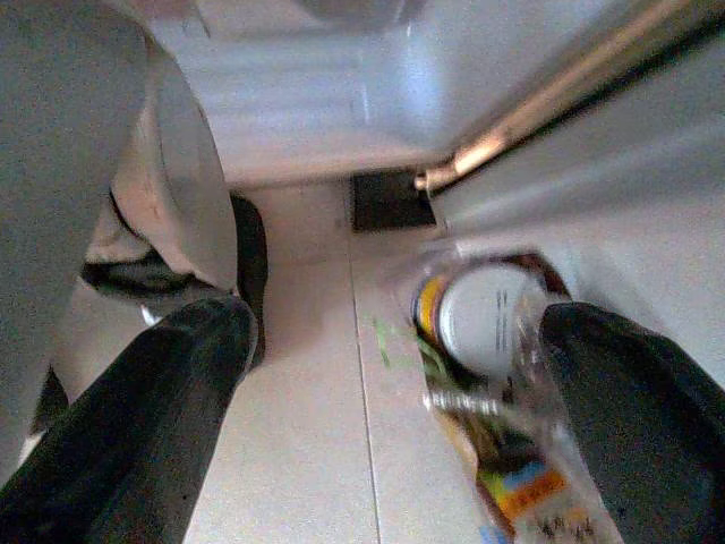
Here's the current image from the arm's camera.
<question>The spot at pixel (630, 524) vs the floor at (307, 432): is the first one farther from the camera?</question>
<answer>no</answer>
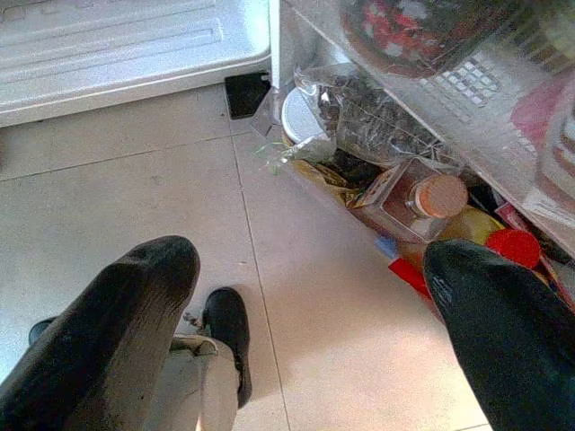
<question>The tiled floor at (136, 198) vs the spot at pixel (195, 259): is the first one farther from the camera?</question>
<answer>yes</answer>
